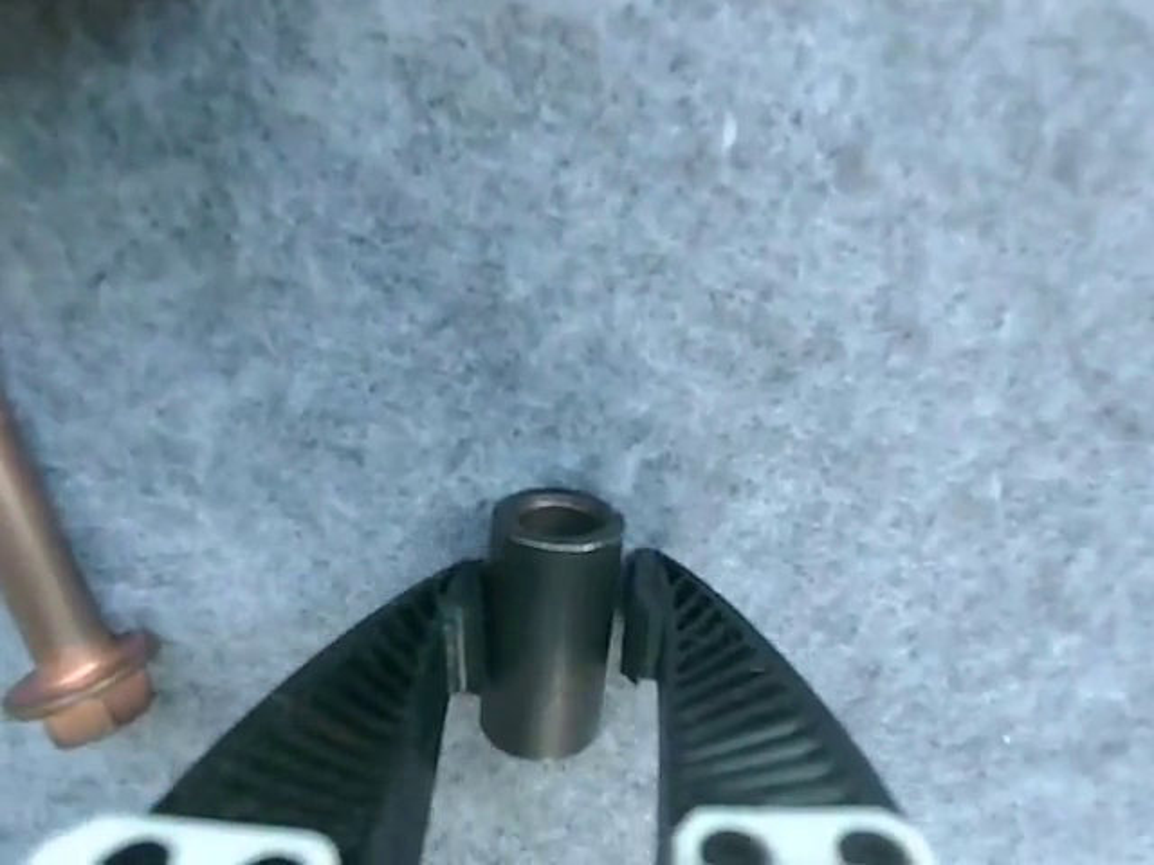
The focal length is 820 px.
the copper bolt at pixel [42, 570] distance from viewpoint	11 cm.
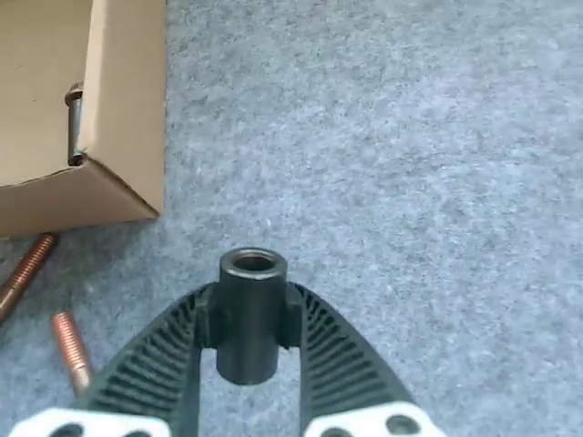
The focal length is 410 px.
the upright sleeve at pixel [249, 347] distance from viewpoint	11 cm.
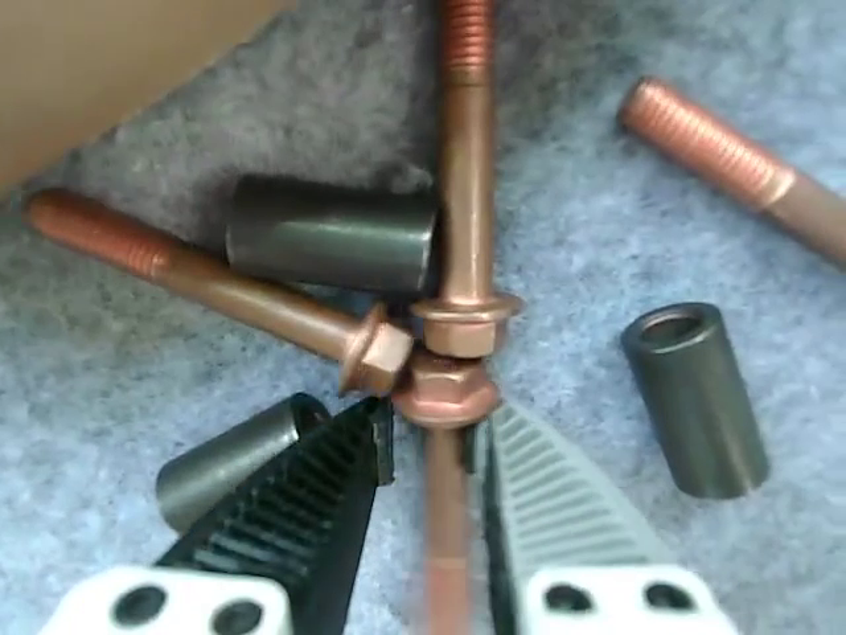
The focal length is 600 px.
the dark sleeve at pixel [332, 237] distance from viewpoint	9 cm.
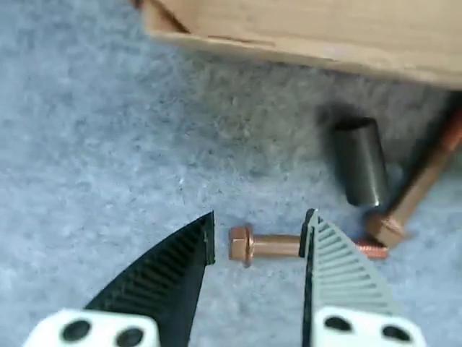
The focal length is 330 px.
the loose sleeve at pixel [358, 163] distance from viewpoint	13 cm.
